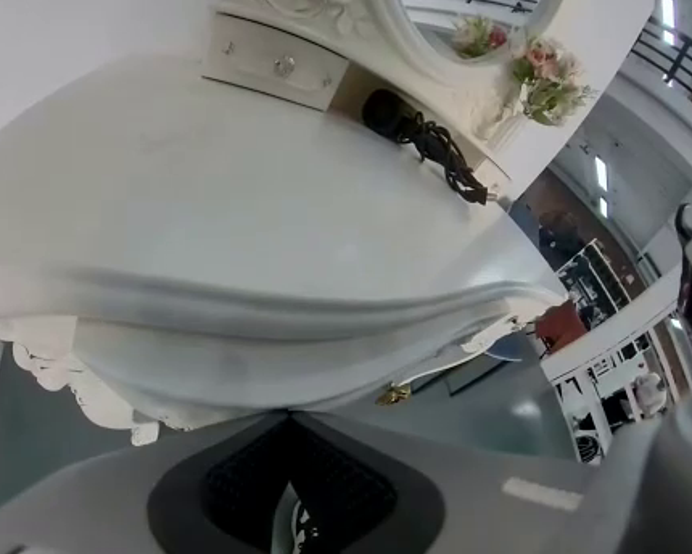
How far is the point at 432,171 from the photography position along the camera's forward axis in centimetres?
39.4

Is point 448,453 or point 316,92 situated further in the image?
point 316,92

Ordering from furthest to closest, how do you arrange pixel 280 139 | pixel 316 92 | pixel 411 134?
pixel 411 134
pixel 316 92
pixel 280 139

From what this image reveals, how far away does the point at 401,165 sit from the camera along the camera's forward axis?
1.006ft

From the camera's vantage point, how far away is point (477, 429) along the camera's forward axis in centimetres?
127.8

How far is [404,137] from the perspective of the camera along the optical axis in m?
0.40

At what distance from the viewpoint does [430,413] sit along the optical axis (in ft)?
3.80

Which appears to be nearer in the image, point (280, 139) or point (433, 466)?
point (433, 466)

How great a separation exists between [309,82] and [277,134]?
0.532 ft

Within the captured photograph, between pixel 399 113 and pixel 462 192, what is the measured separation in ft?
0.52

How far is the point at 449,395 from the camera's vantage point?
1293 mm

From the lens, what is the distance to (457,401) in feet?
4.29

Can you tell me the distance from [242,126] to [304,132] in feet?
0.22

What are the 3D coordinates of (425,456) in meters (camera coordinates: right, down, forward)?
(0.029, 0.058, 0.070)

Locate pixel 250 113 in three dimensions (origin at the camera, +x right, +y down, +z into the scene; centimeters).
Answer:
(-7.7, -14.9, 18.7)

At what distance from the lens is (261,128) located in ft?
0.57

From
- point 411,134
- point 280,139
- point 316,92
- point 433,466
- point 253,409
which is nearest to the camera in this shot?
point 433,466

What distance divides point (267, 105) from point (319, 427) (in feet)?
0.97

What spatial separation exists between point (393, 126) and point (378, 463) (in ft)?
1.47

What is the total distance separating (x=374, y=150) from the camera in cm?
28.8

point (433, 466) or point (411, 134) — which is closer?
point (433, 466)

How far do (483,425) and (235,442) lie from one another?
177.0cm

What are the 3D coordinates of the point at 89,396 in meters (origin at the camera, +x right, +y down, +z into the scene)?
(-0.238, 0.114, 0.132)
